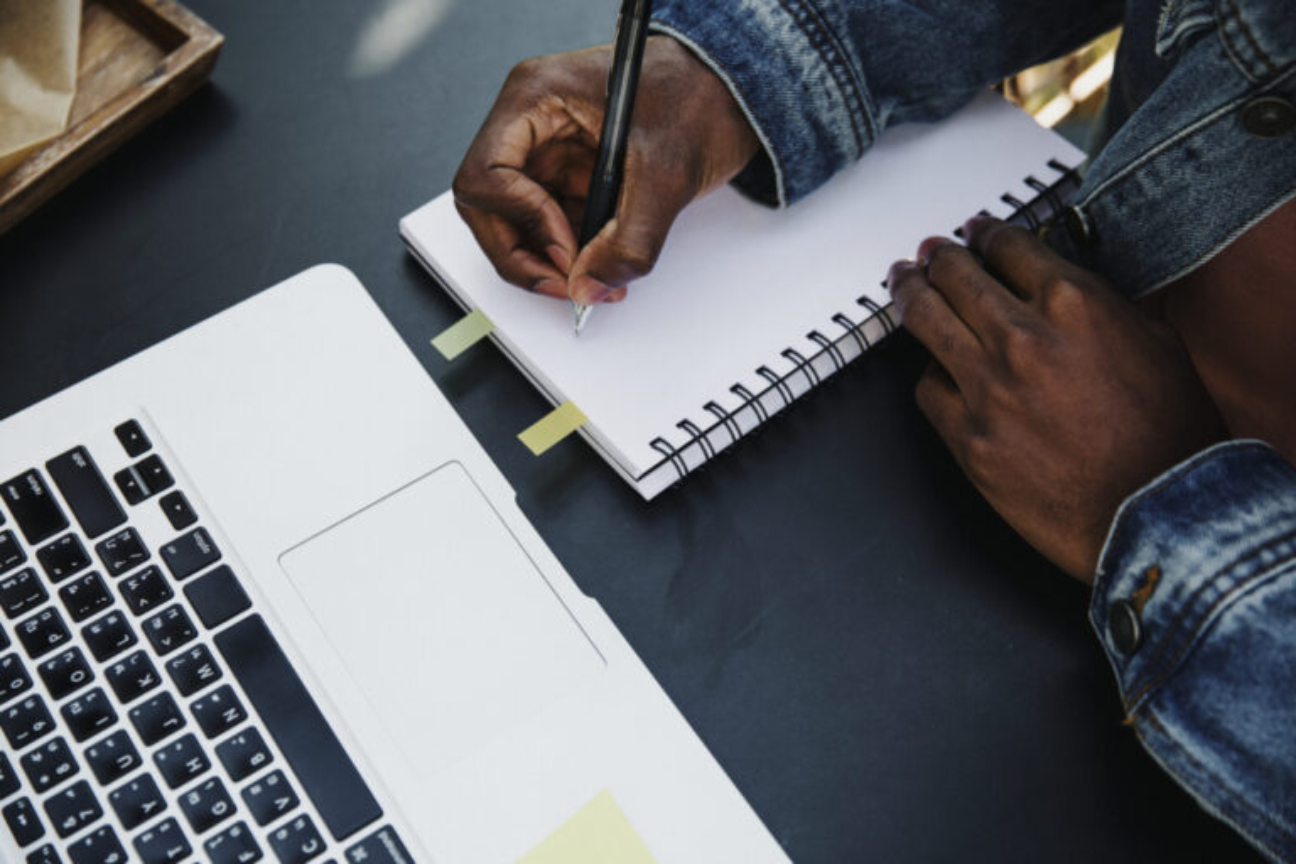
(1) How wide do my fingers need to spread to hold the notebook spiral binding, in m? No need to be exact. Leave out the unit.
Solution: 0.02
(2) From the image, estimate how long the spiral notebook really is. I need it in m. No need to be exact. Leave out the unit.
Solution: 0.23
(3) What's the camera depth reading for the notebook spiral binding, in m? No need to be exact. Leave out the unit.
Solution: 0.52
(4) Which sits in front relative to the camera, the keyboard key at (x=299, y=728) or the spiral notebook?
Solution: keyboard key
